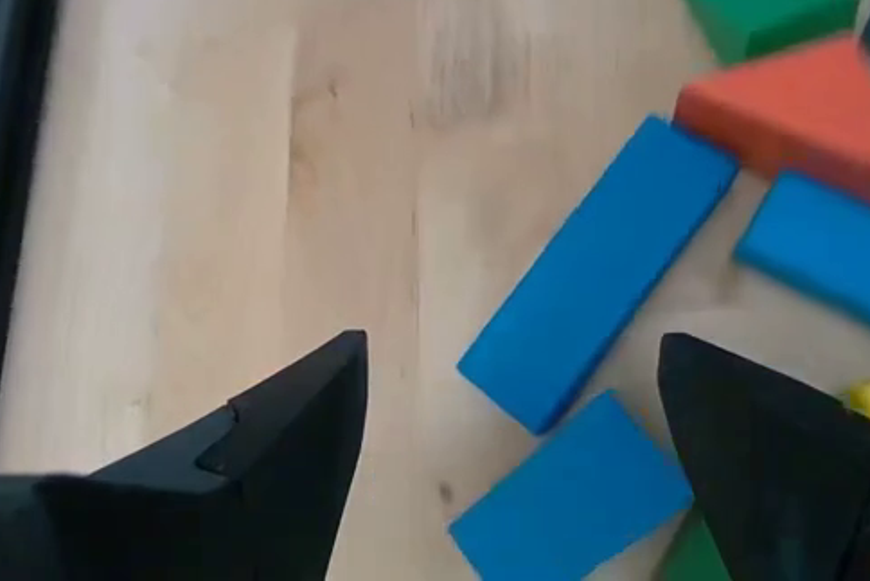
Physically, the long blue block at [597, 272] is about 8.9 centimeters in length.
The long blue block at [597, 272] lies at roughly 15.5 centimeters from the camera.
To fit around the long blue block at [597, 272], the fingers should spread 2.9 centimeters.
